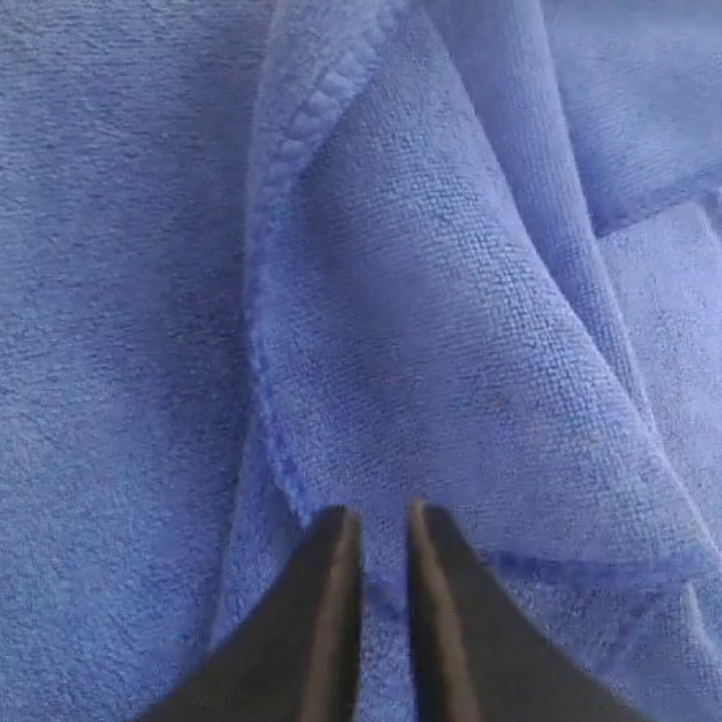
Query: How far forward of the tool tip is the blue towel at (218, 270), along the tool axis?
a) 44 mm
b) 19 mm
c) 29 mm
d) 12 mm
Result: a)
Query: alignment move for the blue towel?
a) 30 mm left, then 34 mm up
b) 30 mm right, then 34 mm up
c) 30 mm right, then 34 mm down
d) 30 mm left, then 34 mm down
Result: a)
